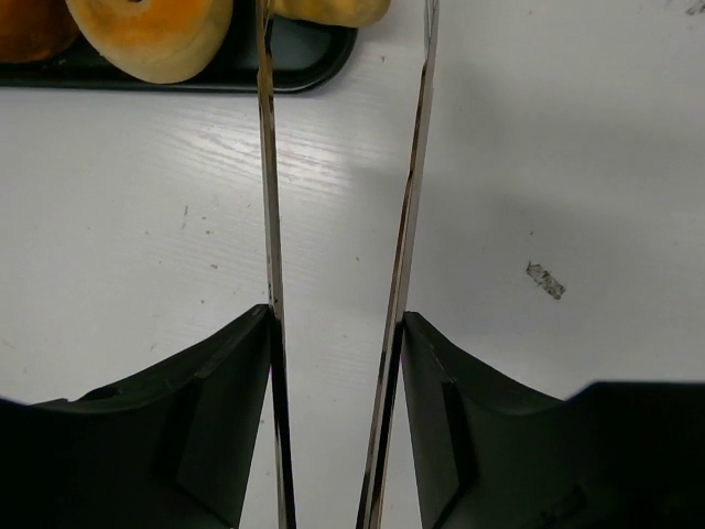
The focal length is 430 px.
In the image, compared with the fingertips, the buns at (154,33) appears higher.
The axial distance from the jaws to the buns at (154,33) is 14 cm.
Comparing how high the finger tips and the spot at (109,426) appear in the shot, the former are higher.
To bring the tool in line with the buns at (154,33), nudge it left.
